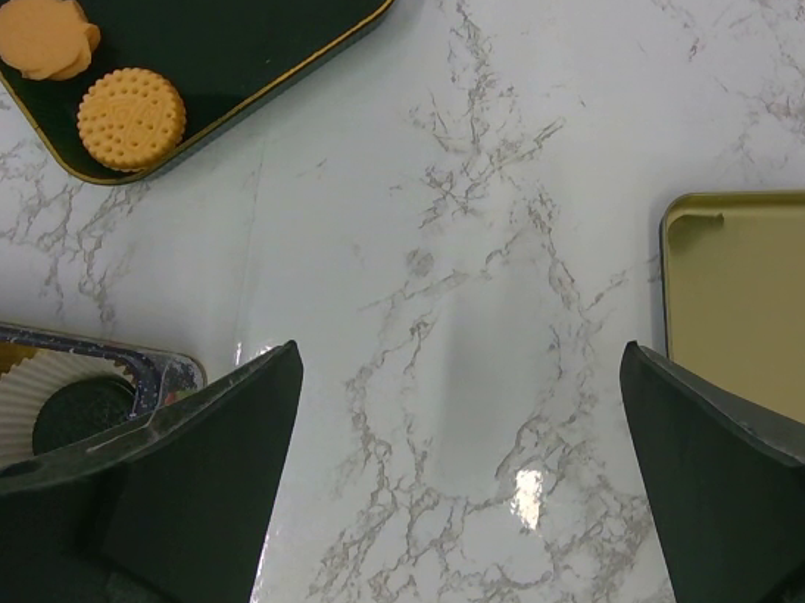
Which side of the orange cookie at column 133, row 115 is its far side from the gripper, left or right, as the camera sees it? Left
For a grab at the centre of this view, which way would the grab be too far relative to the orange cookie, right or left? Right
